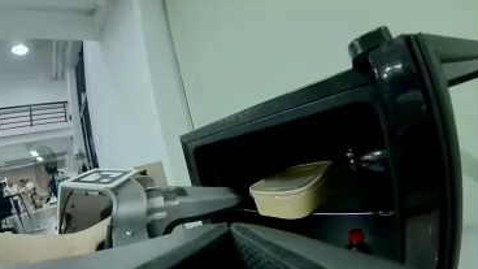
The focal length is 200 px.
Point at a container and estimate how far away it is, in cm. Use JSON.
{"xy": [292, 187], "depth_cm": 28.2}
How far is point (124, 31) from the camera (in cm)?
148.0
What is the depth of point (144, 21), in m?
1.276
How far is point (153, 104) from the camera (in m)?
1.210
